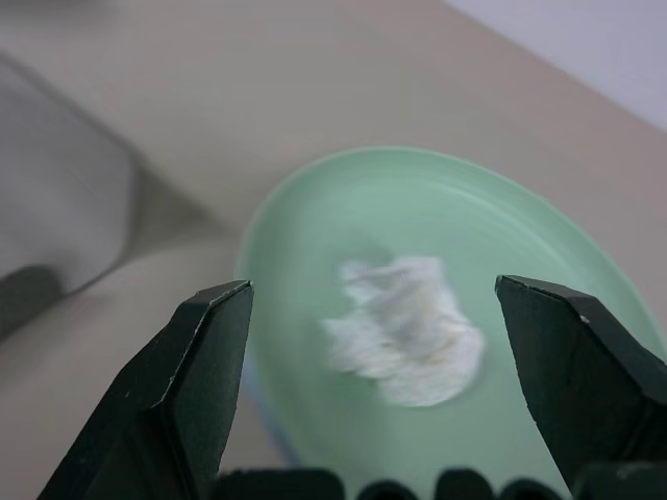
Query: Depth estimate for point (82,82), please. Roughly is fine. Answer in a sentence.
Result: The z-distance from the camera to point (82,82) is 22cm.
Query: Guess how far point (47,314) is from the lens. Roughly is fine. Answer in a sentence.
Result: Seen from the camera, point (47,314) lies at a depth of 14cm.
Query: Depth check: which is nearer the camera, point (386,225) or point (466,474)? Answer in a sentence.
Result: Of point (386,225) and point (466,474), the one in front from the camera's view is point (466,474).
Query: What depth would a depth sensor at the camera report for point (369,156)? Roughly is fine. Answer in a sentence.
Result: The distance from the camera to point (369,156) is 24cm.
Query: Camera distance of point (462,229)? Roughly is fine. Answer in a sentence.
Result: In camera coordinates, point (462,229) has a depth of 23cm.
